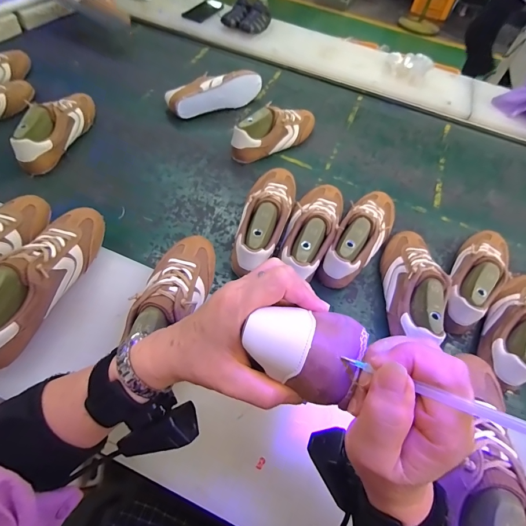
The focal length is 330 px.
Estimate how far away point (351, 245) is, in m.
0.598
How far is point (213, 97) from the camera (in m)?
0.821
